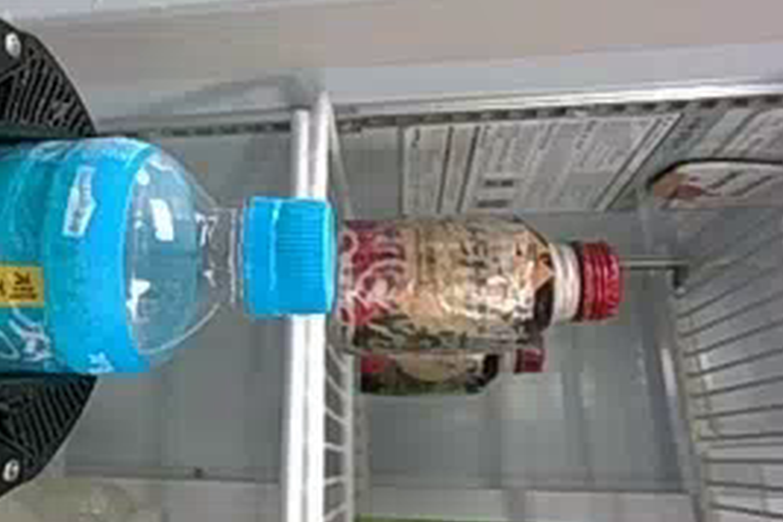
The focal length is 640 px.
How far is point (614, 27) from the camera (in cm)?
26.1
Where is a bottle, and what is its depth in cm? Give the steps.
Position in the image: (45, 256)
Endpoints: (47, 144), (55, 369)
Apparent span = sqrt((55 - 47)^2 + (369 - 144)^2) = 225 px
Actual span ≈ 5.6 cm
Depth = focal length * actual span / apparent span = 640 * 5.6 / 225 = 15.9 cm
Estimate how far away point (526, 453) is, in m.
0.56
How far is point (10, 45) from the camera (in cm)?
15.2
